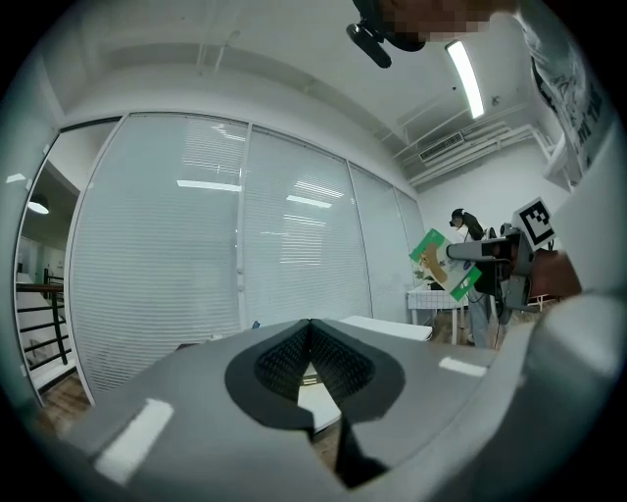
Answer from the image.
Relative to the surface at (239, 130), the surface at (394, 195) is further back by one hundred eighteen centimetres.
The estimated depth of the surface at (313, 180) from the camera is one hundred twenty-one centimetres.
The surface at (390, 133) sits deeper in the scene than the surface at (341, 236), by one hundred centimetres.
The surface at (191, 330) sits fifty-seven centimetres from the camera.
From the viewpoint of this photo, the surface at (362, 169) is one hundred seventy-two centimetres away.
